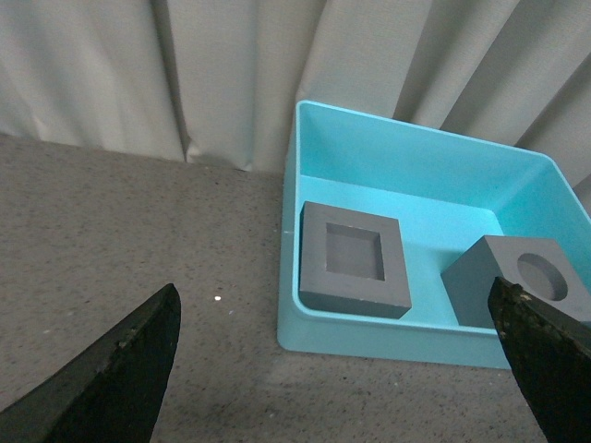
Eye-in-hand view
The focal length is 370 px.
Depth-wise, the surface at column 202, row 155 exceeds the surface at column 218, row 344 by 4.2 in.
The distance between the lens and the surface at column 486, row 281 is 13.8 in.
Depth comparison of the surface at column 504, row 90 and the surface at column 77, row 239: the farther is the surface at column 504, row 90.
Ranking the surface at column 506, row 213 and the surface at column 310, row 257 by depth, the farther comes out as the surface at column 506, row 213.
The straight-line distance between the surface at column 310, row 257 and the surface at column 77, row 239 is 9.0 in.
